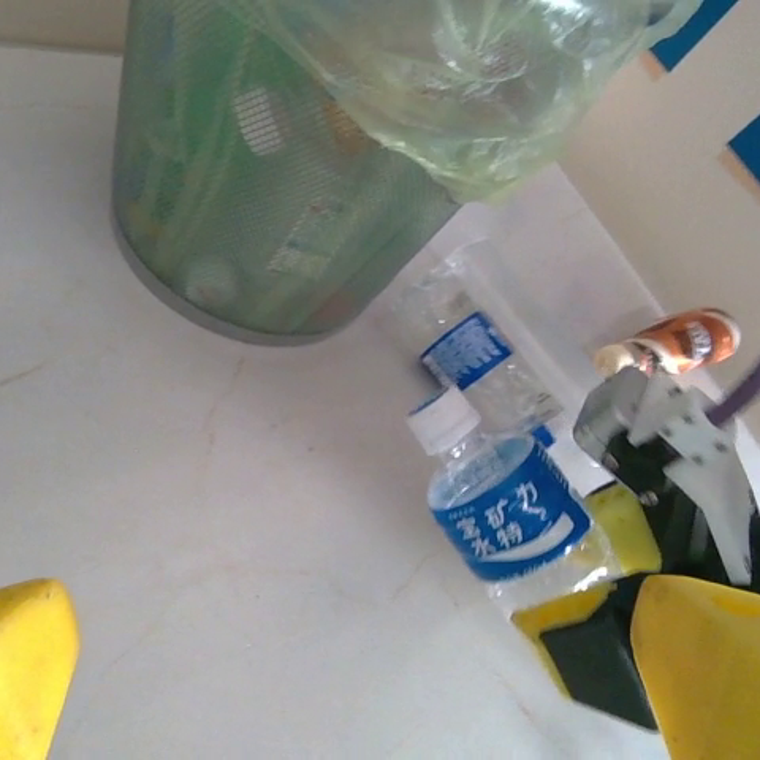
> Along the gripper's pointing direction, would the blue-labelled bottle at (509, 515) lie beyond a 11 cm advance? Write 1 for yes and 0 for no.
1
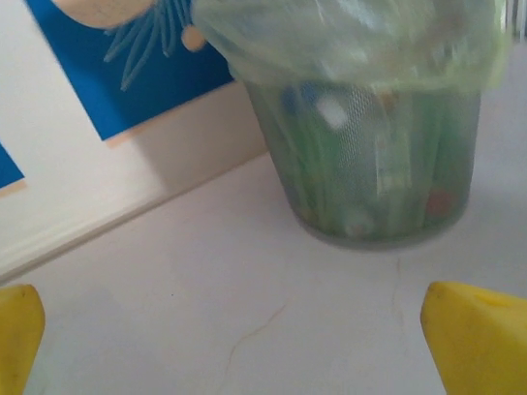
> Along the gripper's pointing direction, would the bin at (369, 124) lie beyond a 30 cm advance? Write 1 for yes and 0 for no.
0
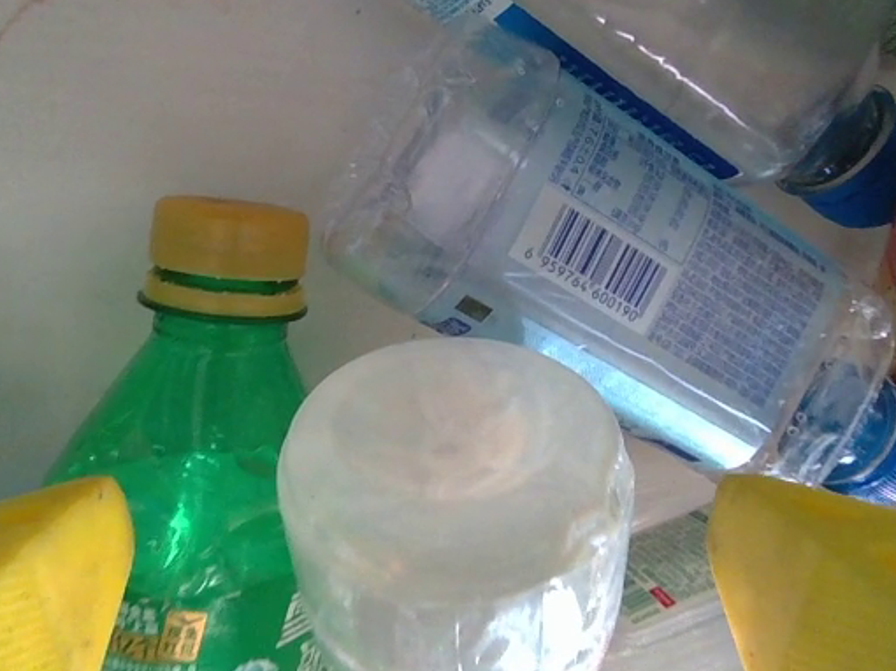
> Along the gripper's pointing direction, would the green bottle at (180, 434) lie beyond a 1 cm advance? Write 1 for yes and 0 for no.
1
